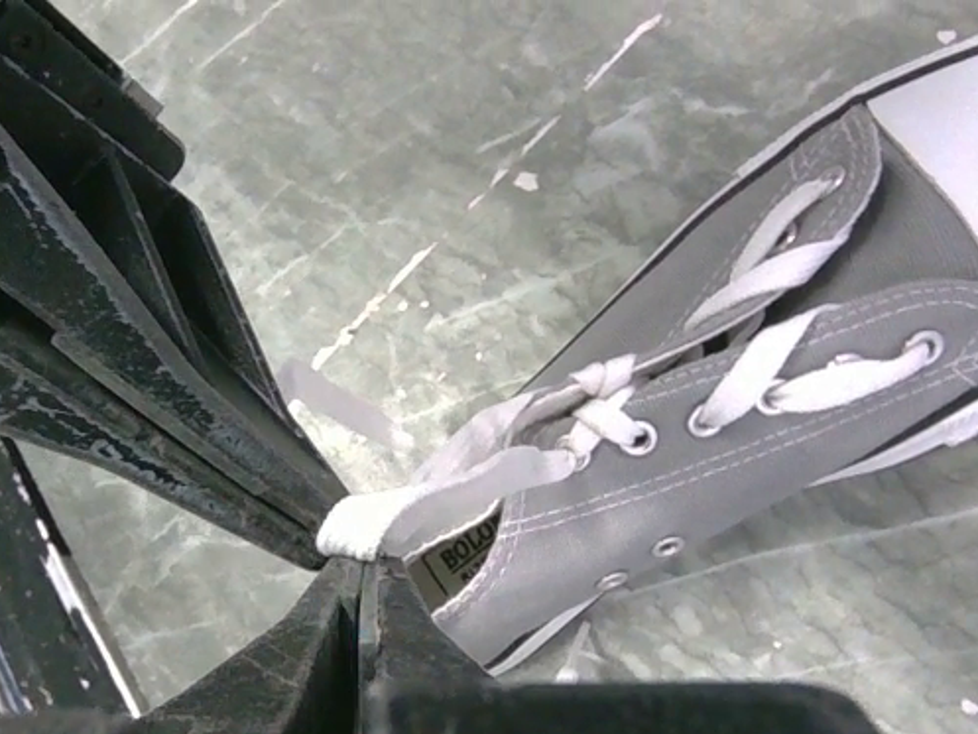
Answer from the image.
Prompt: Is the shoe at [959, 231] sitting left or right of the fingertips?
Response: right

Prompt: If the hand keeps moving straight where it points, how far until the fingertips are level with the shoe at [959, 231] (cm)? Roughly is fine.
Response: around 8 centimeters

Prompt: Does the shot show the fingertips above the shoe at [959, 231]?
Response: no

